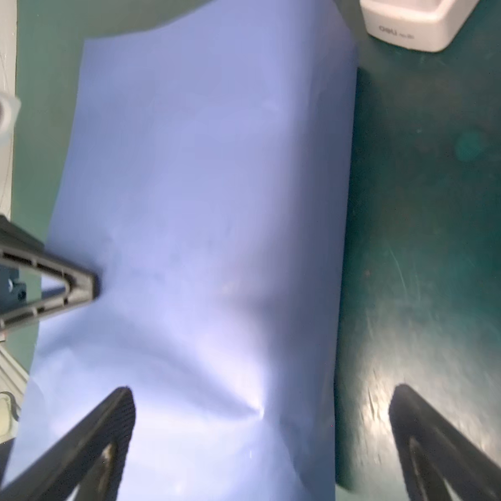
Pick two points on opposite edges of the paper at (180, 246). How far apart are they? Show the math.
Actual size ≈ 18.2 cm
Edge pixels: (47, 240), (342, 255)
Apparent size = sqrt((342 - 47)^2 + (255 - 240)^2) = 295 px
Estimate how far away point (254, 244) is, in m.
0.129
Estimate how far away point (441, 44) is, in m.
0.149
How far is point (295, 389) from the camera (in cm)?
13.3
